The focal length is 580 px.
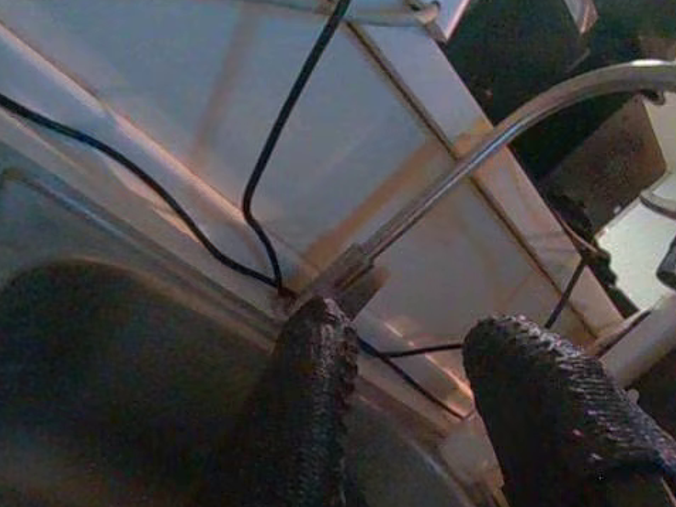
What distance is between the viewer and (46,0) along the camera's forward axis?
1.135 feet

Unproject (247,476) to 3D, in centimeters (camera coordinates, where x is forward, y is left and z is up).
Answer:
(6.2, 1.0, -2.5)

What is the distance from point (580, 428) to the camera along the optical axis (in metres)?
0.06

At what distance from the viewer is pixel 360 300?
444 millimetres

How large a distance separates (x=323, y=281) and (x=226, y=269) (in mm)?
76

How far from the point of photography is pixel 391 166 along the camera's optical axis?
0.48 m

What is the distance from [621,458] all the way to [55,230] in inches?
11.83

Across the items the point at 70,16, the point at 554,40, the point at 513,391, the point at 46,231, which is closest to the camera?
the point at 513,391

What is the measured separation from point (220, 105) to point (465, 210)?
242 millimetres

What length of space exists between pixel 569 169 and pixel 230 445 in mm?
569

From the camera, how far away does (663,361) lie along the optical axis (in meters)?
0.54

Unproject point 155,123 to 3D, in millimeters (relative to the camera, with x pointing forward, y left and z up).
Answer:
(406, 126, 89)

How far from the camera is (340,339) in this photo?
9.1 cm

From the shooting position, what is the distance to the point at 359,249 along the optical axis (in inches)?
17.80

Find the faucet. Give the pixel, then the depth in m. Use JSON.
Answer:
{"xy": [612, 88], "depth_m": 0.397}

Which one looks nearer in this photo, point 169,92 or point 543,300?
point 169,92

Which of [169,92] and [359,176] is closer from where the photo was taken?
[169,92]

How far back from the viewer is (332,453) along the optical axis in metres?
0.07
